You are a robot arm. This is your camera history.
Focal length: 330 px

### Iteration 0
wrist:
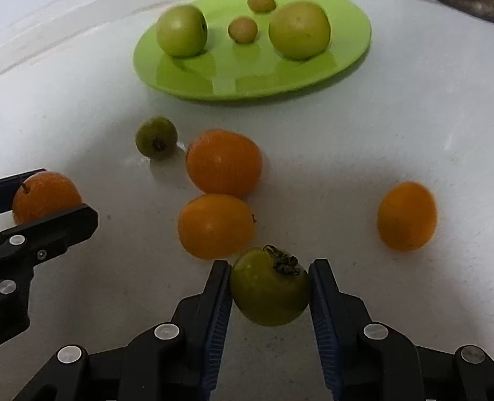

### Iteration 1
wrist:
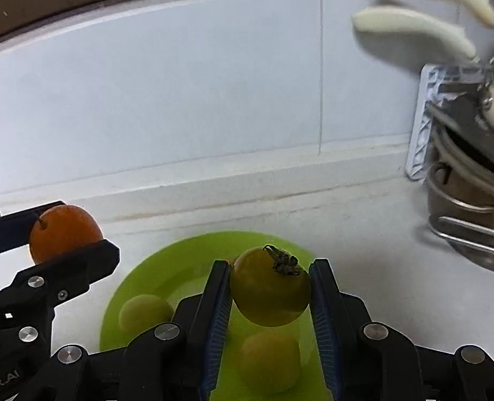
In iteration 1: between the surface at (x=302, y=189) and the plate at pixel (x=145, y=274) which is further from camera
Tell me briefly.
The surface at (x=302, y=189), by depth.
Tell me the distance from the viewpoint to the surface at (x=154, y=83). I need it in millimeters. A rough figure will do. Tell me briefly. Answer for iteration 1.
It's roughly 332 mm from the lens.
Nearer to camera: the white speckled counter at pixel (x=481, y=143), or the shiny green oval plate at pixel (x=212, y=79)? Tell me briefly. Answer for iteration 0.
The nearer one is the white speckled counter.
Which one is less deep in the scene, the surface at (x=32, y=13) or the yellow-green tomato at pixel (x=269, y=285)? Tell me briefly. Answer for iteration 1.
The closer one is the yellow-green tomato at pixel (x=269, y=285).
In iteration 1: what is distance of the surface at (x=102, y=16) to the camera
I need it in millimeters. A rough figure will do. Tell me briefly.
283 mm from the camera.
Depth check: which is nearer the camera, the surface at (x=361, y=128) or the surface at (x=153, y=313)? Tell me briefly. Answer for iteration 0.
Should be the surface at (x=153, y=313).
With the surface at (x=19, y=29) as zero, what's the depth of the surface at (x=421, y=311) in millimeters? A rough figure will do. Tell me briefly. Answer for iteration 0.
Depth difference is -226 mm.
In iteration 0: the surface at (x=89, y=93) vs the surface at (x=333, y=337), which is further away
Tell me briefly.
I think the surface at (x=89, y=93).
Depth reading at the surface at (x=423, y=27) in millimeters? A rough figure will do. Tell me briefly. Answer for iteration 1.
That's 251 mm.
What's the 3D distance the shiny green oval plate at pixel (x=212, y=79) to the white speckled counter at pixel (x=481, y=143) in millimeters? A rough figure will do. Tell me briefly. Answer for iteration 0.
It comes to 208 mm.
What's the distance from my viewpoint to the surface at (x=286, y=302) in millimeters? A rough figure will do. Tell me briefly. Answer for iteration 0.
It's about 104 mm away.
